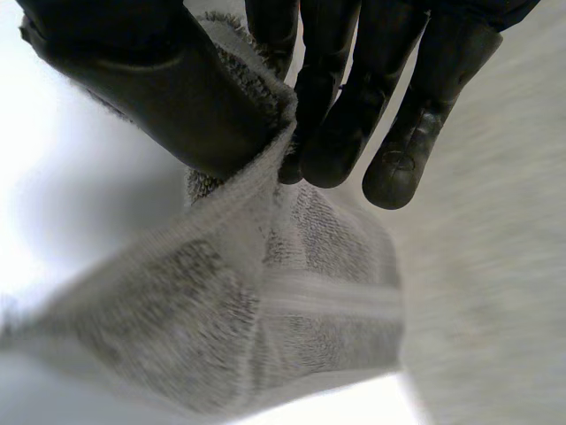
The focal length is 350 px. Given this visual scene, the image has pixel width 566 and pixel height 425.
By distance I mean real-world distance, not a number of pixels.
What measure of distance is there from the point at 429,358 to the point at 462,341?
60 millimetres

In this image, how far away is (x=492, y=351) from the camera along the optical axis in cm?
50.4

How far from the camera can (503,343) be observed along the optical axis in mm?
495

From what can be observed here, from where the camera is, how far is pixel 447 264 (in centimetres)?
53.6

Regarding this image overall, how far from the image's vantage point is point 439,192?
543 mm

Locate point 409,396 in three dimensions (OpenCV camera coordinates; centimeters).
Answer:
(21.1, 30.3, 56.0)

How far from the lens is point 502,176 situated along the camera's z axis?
496mm

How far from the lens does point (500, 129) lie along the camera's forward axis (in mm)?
498

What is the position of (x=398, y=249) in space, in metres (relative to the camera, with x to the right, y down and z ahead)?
(0.196, 0.066, 0.577)

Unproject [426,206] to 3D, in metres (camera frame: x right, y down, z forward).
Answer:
(0.234, -0.004, 0.553)

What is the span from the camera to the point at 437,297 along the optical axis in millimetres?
544

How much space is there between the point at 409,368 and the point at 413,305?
4.09 inches

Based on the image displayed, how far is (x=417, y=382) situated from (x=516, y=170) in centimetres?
36.0

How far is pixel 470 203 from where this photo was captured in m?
0.52

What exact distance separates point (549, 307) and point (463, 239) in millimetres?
136

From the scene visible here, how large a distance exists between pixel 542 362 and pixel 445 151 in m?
0.32

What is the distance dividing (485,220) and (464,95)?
190 millimetres

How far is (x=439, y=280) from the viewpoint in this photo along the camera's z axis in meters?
0.54
